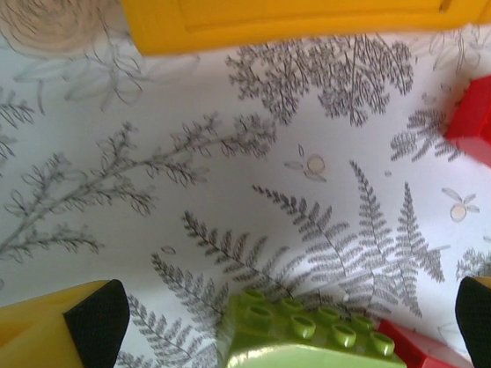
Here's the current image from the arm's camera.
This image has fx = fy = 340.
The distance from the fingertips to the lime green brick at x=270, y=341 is 2.6 centimeters.
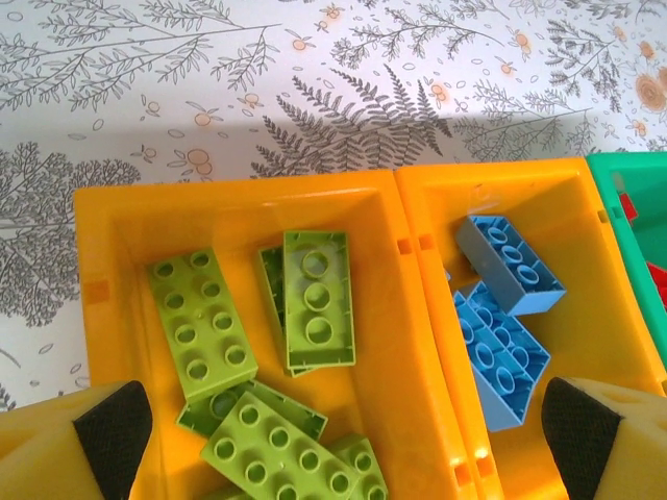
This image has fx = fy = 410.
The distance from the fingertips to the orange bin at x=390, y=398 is 9.3 centimeters.
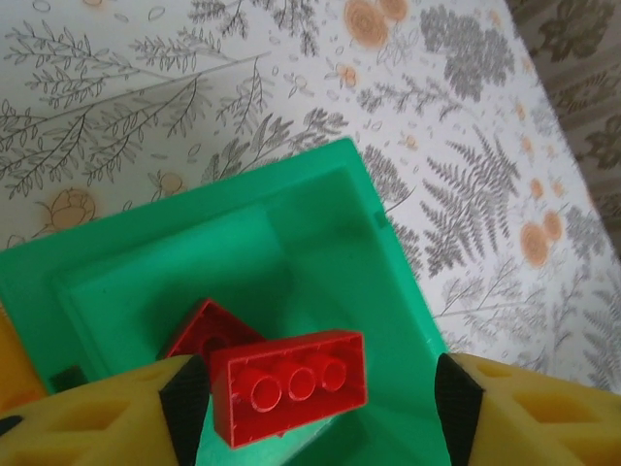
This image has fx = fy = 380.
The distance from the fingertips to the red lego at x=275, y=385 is 5.1 centimeters.
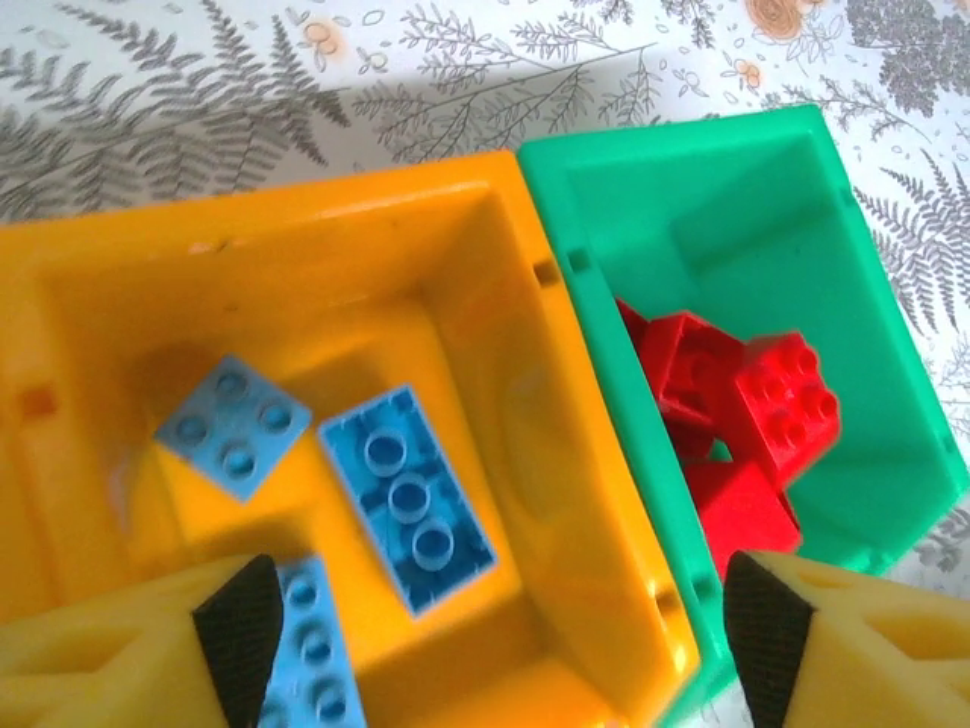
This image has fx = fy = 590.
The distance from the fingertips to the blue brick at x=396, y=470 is 9.2 centimeters.
